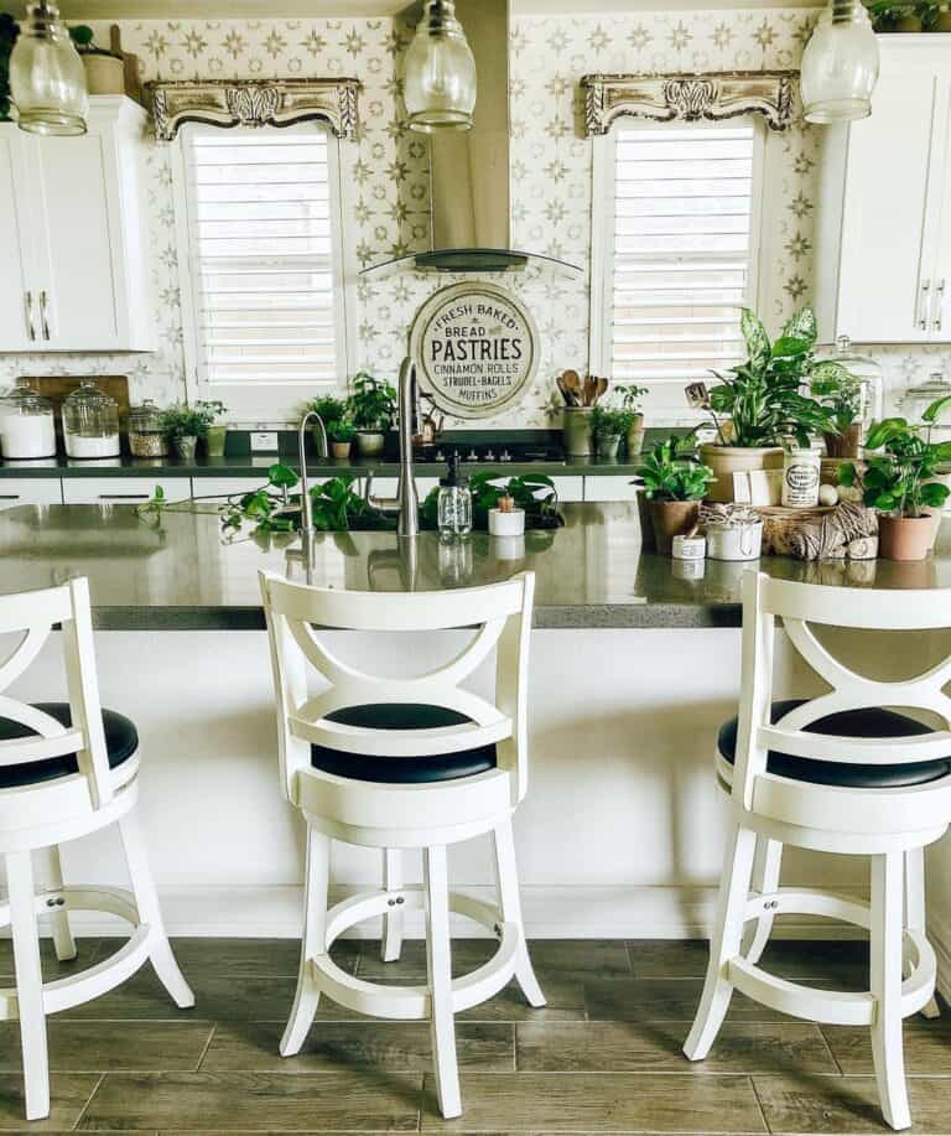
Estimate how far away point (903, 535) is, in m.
2.035
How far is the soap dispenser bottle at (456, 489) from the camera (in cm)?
230.3
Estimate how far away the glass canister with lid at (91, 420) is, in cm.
446.5
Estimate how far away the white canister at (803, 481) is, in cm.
209.2
